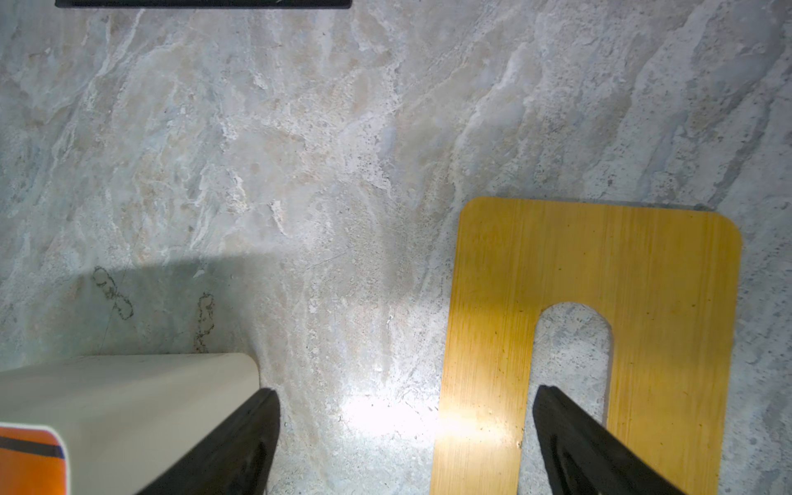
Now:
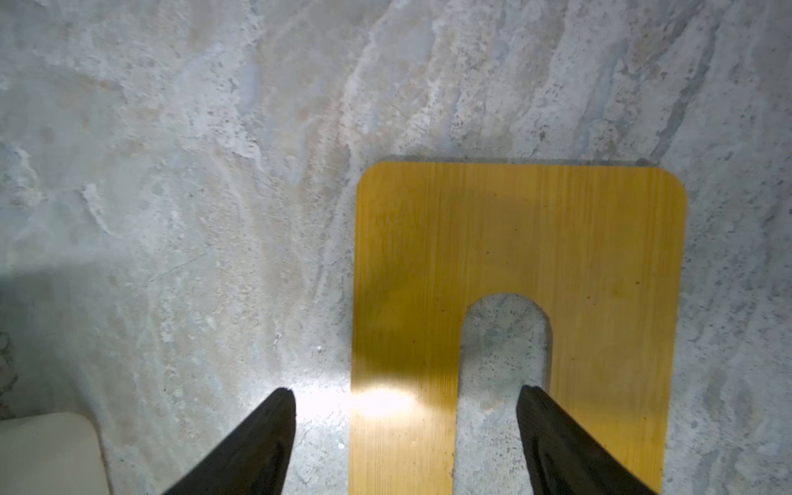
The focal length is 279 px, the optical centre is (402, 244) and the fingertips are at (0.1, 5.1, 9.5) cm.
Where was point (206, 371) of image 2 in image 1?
[336, 337]
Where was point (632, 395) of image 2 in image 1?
[687, 402]
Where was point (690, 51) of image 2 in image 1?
[746, 120]
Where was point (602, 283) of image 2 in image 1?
[660, 302]
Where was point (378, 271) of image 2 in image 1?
[471, 276]
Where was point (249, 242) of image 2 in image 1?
[377, 247]
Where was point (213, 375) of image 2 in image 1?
[341, 341]
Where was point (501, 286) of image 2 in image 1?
[570, 297]
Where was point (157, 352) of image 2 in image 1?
[305, 319]
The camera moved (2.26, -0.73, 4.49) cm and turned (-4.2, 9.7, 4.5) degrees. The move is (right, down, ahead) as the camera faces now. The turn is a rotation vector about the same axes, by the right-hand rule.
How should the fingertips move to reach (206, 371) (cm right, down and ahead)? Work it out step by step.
Same point in image 1: (336, 337)
Lens distortion: small
With the camera's turn undone = (336, 337) rotated by (4.2, -9.7, -4.5) degrees = (293, 326)
Disparity in x = 293 - 206 = 87 px
Pixels from centre = 293 - 402 = -109 px
Depth = (focal length · move right - pixels from centre · move ahead) / disparity = (279 · 2.26 - (-109) · 4.49) / 87 = (630.54 - (-489.41)) / 87 = 1119.95 / 87 = 12.9 cm
Right of the camera ≈ -9.2 cm
Down from the camera ≈ 5.5 cm
From the fingertips = (right, down, depth) - fingertips = (-9.2, 5.5, 12.9) - (0.1, 5.1, 9.5) = (-9.3, 0.4, 3.4) cm
Would closing now pinch that exact spot? no
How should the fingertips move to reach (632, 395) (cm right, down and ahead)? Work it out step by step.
Same point in image 1: (687, 402)
Lens distortion: small
With the camera's turn undone = (687, 402) rotated by (4.2, -9.7, -4.5) degrees = (606, 340)
Disparity in y = 340 - 395 = -55 px
Pixels from centre = 340 - 244 = 96 px
Depth = (focal length · move down - pixels from centre · move ahead) / disparity = (279 · (-0.73) - 96 · 4.49) / (-55) = (-203.67 - 431.04) / (-55) = -634.71 / (-55) = 11.5 cm
Right of the camera ≈ 9.5 cm
Down from the camera ≈ 5.8 cm
From the fingertips = (right, down, depth) - fingertips = (9.5, 5.8, 11.5) - (0.1, 5.1, 9.5) = (9.4, 0.7, 2.0) cm
Would closing now pinch that exact spot? no
